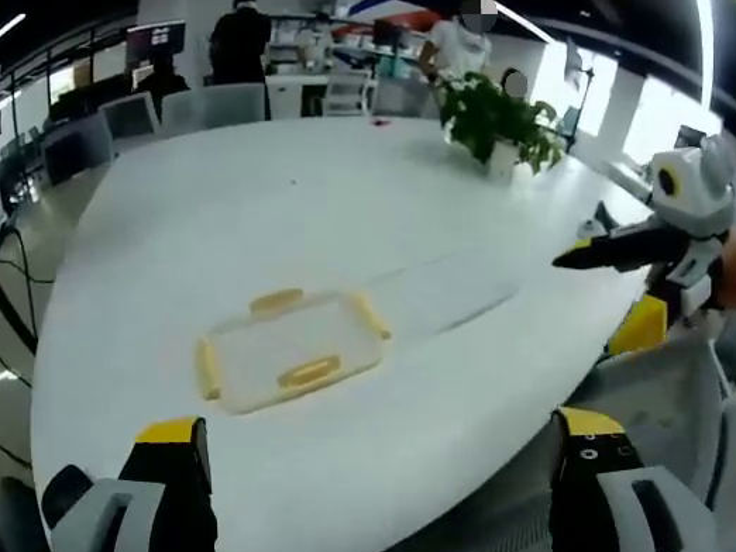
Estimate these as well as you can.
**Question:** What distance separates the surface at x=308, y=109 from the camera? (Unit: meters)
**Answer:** 2.600 meters.

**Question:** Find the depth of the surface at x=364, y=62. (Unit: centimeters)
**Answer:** 354.7 centimeters.

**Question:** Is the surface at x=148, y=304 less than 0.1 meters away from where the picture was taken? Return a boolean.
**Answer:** False

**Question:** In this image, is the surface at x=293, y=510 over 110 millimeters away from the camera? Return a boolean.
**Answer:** True

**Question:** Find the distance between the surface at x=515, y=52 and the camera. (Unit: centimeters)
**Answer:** 417.1 centimeters.

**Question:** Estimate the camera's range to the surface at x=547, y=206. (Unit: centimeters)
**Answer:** 70.7 centimeters.

